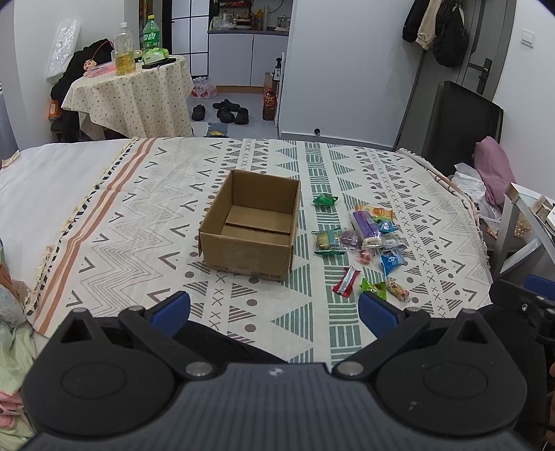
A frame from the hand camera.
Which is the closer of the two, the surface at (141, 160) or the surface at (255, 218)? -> the surface at (255, 218)
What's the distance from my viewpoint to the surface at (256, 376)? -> 57 millimetres
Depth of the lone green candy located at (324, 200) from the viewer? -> 611 millimetres
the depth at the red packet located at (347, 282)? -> 461 millimetres
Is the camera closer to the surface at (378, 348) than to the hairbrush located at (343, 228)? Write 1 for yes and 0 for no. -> can't see any hairbrush
